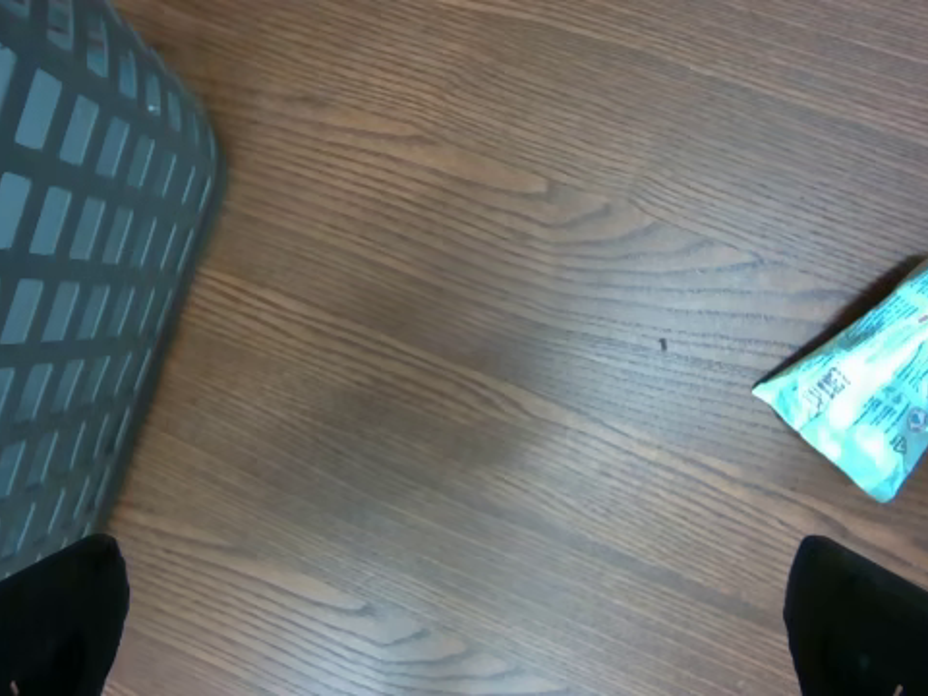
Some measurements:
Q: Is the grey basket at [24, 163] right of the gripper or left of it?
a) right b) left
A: b
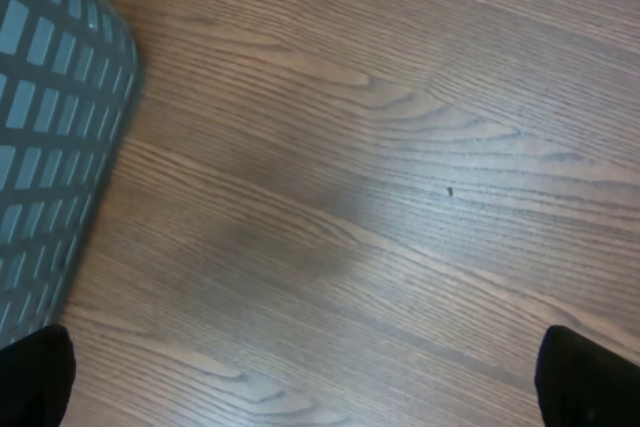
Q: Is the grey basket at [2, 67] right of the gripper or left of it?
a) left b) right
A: a
